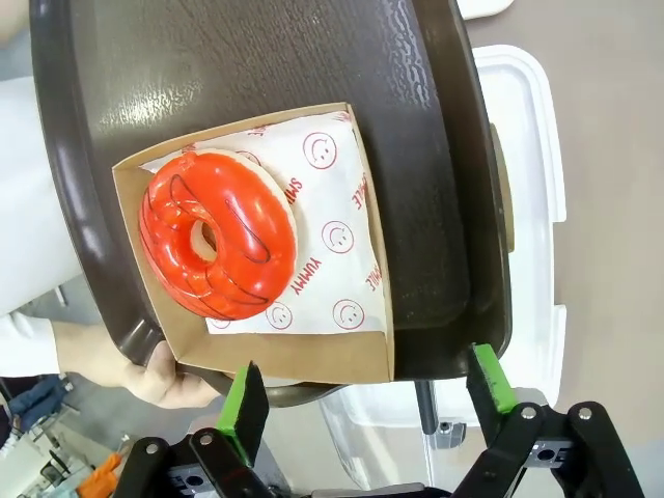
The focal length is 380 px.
Which one is deeper in the image, the spot at pixel <168, 469> or the spot at pixel <561, 196>? Use a full sentence. Of the two, the spot at pixel <561, 196> and the spot at pixel <168, 469>, the farther is the spot at pixel <561, 196>.
How far does the camera sit from the spot at pixel <39, 399>? Use a full sentence. From where the picture was taken, the spot at pixel <39, 399> is about 318.1 cm away.
How far is the spot at pixel <627, 150> from where the picture was taken? Use a full sentence. In this image, the depth of the spot at pixel <627, 150> is roughly 29.5 cm.
Compare the spot at pixel <526, 285> with the spot at pixel <477, 23>: which one is closer to the camera? Use a full sentence. Looking at the spot at pixel <526, 285> and the spot at pixel <477, 23>, the camera sits closer to the spot at pixel <477, 23>.
